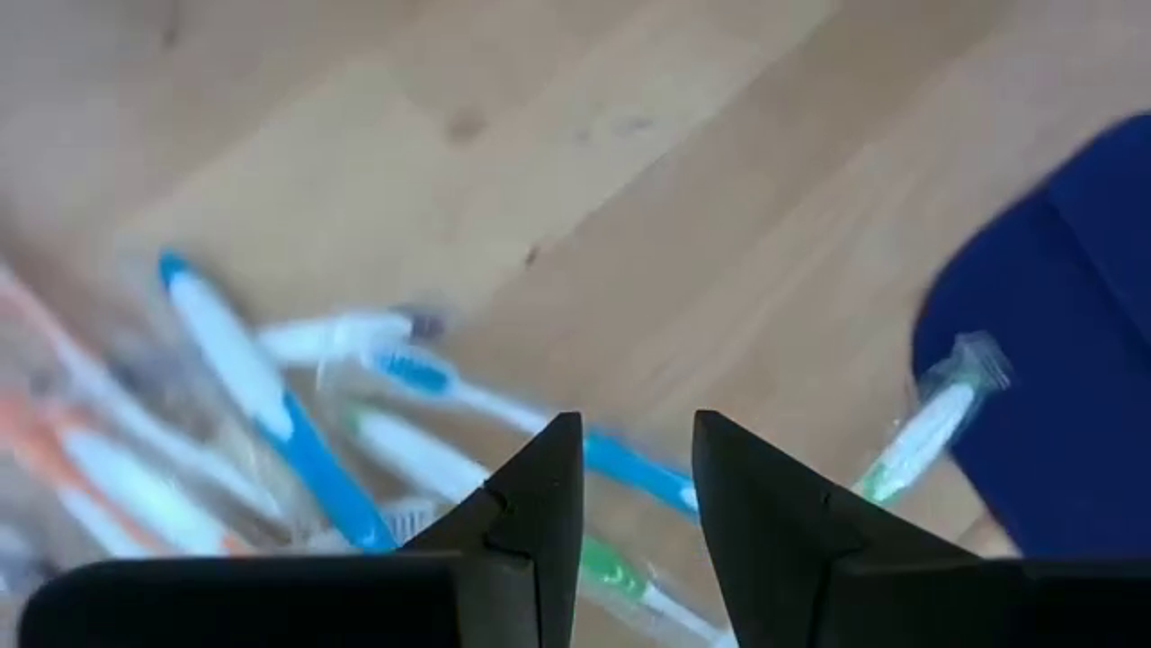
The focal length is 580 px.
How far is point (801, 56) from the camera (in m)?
0.224
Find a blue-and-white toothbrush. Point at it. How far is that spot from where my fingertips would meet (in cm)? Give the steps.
Where the fingertips would meet: at (634, 431), depth ≈ 11.0 cm
Blue-and-white toothbrush: at (238, 360), depth ≈ 17.5 cm
Forward = object depth − fingertip depth = 17.5 − 11.0 = 6.5 cm
Right of the fingertips ≈ -11.3 cm
Down from the fingertips ≈ -1.0 cm
Straight-line distance = √(forward² + right² + down²) = √(6.5² + (-11.3)² + (-1.0)²) = 13.1 cm
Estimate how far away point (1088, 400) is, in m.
0.234
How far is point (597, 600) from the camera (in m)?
0.198
